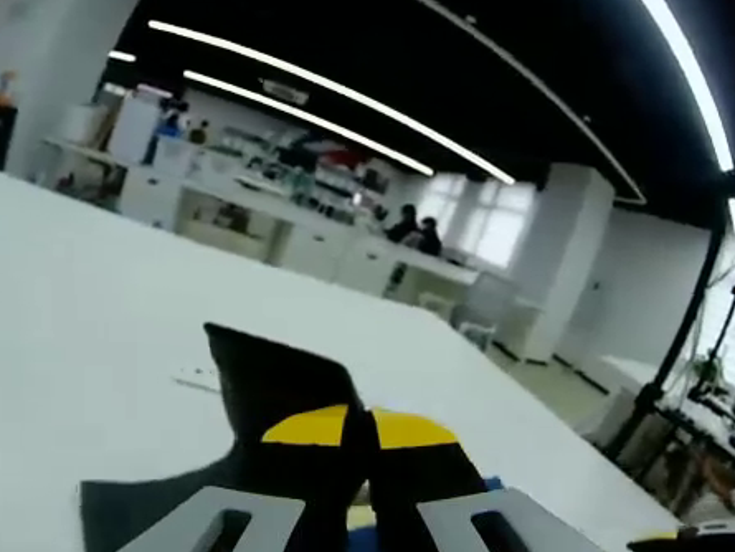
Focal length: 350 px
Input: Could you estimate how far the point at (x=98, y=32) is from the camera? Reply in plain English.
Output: That's 66.0 in.
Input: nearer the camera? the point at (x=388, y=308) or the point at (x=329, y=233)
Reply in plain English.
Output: the point at (x=388, y=308)
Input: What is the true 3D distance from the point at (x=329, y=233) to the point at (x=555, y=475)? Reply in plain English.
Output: Around 82.9 in.
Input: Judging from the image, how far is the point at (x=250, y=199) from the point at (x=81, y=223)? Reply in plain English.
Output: Roughly 67.4 in.
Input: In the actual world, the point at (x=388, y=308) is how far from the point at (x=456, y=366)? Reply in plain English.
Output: My estimate is 12.2 in.
